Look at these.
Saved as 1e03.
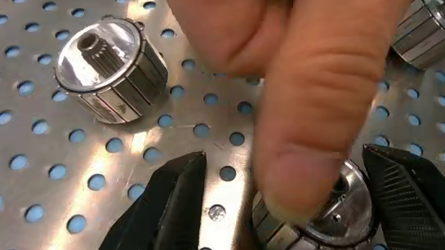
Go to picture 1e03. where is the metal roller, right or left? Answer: Left
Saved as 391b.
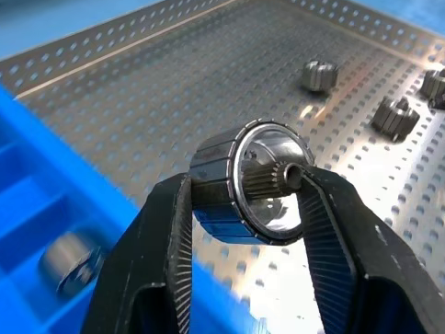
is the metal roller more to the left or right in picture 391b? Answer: Right
